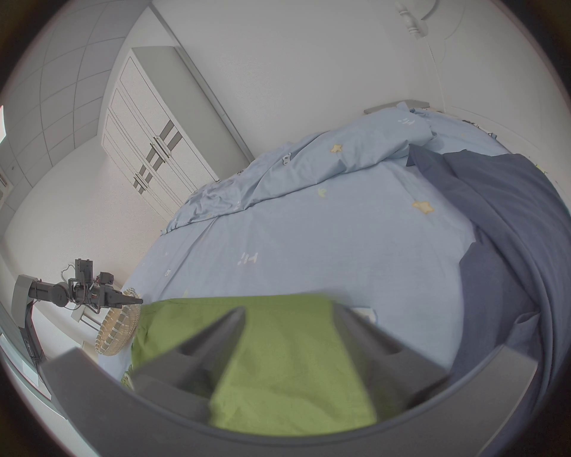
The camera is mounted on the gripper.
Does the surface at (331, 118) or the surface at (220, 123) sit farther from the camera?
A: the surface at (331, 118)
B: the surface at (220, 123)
B
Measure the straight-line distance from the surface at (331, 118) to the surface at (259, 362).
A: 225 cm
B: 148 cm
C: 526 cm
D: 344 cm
B
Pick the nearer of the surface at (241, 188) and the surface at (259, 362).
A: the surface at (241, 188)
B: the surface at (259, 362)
B
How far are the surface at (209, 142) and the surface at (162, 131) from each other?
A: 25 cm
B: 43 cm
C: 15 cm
B
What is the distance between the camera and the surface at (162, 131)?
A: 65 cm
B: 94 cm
B
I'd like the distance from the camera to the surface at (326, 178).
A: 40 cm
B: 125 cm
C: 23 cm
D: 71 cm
A
